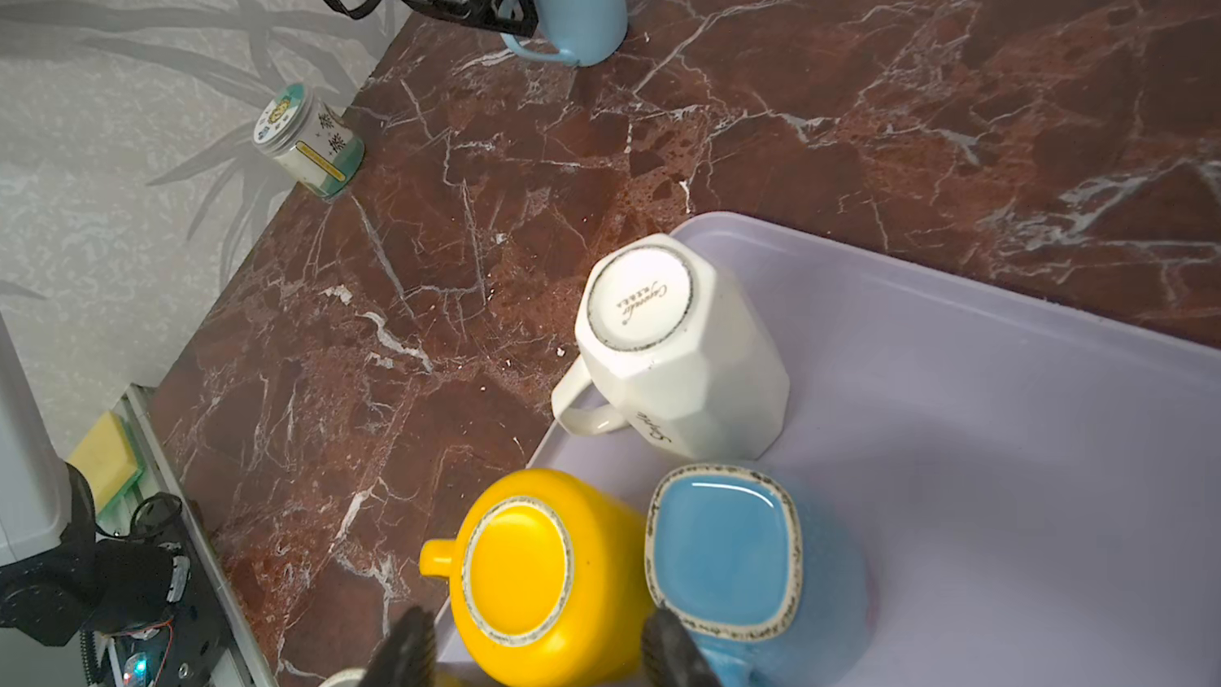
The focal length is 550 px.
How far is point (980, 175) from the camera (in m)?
0.29
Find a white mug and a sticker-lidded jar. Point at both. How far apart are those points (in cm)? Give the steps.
White mug: pixel (682, 362), depth: about 21.1 cm
Sticker-lidded jar: pixel (303, 135), depth: about 57.7 cm
Offset in the image plane: about 35.5 cm
Depth offset = 57.7 - 21.1 = 36.6 cm
Straight-line distance = sqrt(offset in the image plane^2 + depth offset^2) = sqrt(35.5^2 + 36.6^2) = 51.0 cm
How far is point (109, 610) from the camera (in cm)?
41.6
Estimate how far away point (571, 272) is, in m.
0.40
